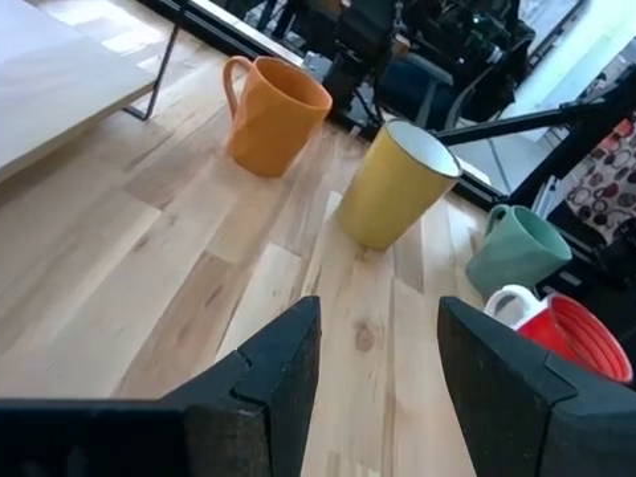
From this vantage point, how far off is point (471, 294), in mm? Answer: 513 mm
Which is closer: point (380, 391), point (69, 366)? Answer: Point (69, 366)
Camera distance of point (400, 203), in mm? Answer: 429 mm
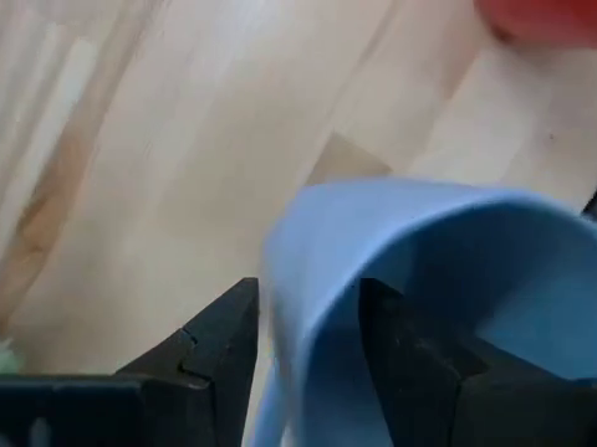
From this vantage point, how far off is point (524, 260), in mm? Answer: 126 mm
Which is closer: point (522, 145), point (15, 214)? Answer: Point (15, 214)
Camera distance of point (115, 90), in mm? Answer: 150 mm
